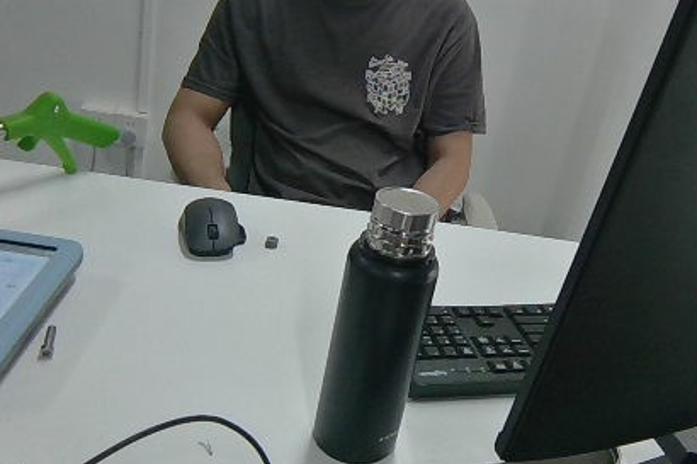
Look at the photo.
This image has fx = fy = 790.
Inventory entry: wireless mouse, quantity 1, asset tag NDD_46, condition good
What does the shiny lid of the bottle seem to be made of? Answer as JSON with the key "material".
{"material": "metal"}
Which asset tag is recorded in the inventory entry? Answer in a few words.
NDD_46
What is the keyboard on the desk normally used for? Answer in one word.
Typing
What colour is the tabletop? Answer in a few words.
It is white
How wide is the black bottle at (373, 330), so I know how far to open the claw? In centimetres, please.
6.6 centimetres
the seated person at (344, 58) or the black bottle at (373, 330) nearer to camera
The black bottle
